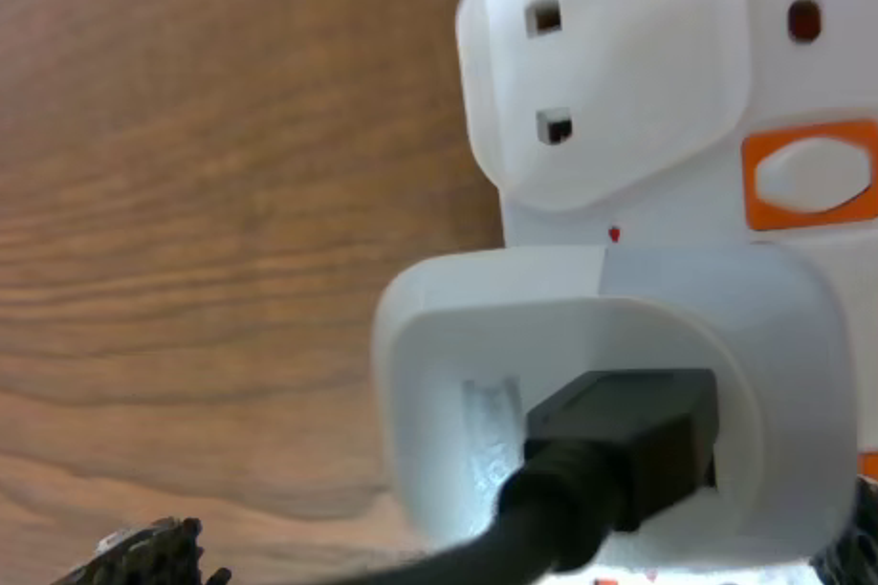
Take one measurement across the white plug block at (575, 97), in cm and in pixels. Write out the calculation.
Physical size ≈ 4.8 cm
Endpoints: (465, 97), (746, 97)
Size in the image = 746 - 465 = 281 px
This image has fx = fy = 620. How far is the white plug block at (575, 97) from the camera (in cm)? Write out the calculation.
Distance from the camera = focal length · physical size / size in the image = 620 · 4.8 / 281 = 10.6 cm
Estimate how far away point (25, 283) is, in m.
0.217
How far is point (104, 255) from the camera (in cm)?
20.0
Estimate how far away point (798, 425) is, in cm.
7.2
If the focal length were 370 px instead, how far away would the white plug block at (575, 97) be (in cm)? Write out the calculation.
Distance from the camera = focal length · physical size / size in the image = 370 · 4.8 / 281 = 6.3 cm
